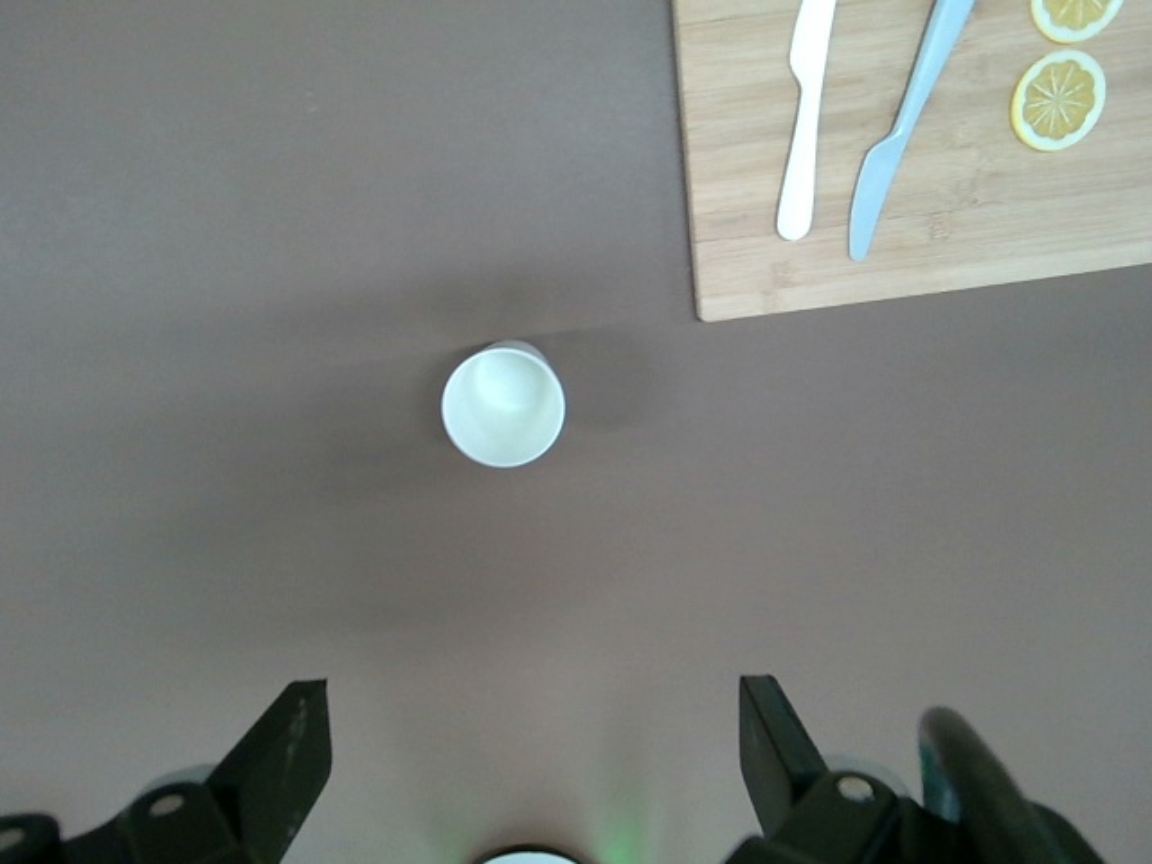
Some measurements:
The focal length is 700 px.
1. how wide the cup seen at <501, 405> is (centimeters)?
approximately 8.3 centimetres
2. How far back from the lens is the cup seen at <501, 405> (centimeters)?
approximately 50.2 centimetres
